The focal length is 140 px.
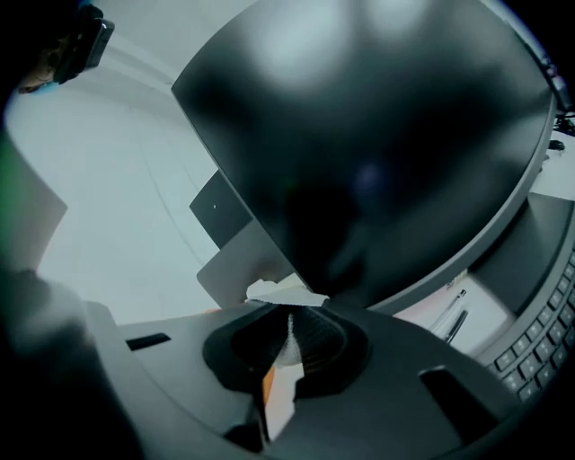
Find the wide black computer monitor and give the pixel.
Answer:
(377,135)

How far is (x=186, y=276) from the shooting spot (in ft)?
1.651

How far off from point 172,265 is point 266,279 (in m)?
0.525

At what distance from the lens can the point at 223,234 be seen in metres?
0.403

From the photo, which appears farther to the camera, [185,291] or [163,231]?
[163,231]

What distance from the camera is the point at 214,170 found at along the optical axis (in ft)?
4.221

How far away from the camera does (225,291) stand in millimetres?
289

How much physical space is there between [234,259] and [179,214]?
669 mm

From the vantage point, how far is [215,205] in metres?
0.385

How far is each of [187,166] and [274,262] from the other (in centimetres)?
124.3

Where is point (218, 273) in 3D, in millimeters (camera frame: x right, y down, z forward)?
(-162, 103, 279)

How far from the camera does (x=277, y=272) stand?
241 mm

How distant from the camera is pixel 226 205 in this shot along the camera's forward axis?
1.245 ft

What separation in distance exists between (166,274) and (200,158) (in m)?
1.272

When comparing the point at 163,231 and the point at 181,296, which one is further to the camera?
the point at 163,231

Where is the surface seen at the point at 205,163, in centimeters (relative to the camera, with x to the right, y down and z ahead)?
(-88.3, -66.8, 120.4)

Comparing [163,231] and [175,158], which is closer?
[163,231]

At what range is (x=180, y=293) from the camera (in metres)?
0.436
